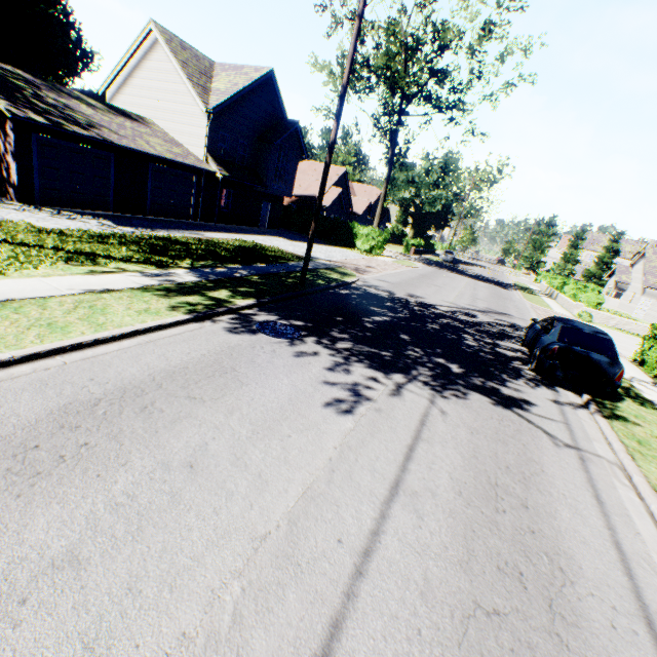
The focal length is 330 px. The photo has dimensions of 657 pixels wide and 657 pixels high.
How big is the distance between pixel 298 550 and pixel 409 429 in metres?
2.87

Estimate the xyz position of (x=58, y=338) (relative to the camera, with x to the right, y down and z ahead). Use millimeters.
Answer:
(-4358, 157, 5293)

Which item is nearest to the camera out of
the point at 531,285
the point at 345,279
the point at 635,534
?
the point at 635,534

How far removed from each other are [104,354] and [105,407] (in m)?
1.47

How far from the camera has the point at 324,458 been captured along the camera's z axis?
435cm

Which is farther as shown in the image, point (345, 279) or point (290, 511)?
point (345, 279)

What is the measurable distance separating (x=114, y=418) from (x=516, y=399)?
794 cm

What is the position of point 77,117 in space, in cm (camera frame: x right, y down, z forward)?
(-1200, -1009, 1571)

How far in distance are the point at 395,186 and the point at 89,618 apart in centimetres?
5221

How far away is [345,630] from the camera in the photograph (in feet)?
8.57

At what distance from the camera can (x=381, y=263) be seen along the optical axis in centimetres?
2584

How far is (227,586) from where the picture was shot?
2699 millimetres

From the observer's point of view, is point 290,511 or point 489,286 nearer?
point 290,511

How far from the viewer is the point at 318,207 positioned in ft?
37.9

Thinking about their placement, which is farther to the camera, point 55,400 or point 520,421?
point 520,421

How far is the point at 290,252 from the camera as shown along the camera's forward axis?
797 inches

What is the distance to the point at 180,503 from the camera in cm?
328

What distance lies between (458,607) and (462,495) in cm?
150

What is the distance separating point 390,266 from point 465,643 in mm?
24343

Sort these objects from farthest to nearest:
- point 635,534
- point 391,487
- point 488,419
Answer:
point 488,419 > point 635,534 > point 391,487

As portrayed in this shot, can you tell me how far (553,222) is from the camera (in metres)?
64.0

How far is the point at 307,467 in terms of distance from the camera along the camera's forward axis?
412 centimetres

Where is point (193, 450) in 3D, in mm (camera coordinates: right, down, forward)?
(-1623, 1462, 3949)
